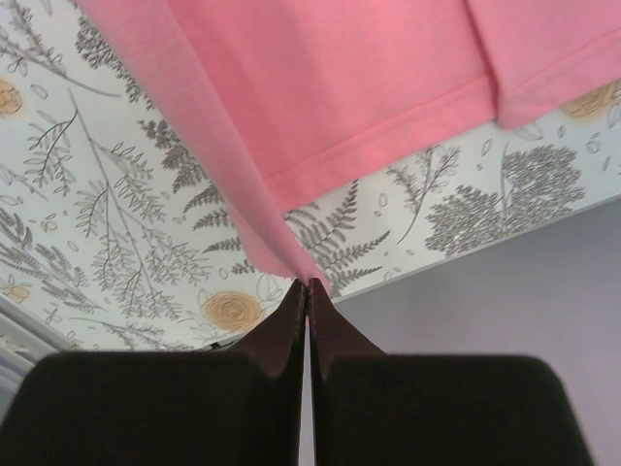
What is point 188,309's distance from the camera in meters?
0.262

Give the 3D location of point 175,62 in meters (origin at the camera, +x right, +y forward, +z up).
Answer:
(-0.058, 0.162, 0.075)

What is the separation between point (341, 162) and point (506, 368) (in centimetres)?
16.9

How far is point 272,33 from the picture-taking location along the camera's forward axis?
0.160m

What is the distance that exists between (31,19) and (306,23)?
0.112m

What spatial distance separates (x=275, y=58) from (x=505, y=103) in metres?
0.105

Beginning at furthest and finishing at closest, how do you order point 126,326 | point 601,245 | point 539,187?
point 126,326 > point 601,245 > point 539,187

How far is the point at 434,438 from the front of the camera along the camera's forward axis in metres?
0.029

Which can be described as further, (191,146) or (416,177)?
(416,177)

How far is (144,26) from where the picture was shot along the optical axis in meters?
0.153

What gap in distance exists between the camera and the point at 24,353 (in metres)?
0.280

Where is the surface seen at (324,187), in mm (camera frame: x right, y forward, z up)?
(7, 202, 26)

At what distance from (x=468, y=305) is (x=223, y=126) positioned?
198mm

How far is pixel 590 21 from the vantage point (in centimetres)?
15.6

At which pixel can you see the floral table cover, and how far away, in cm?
(126, 214), 21.3 cm

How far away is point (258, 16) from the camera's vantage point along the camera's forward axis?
0.156 metres

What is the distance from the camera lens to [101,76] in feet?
0.552

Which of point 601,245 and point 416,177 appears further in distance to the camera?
point 601,245
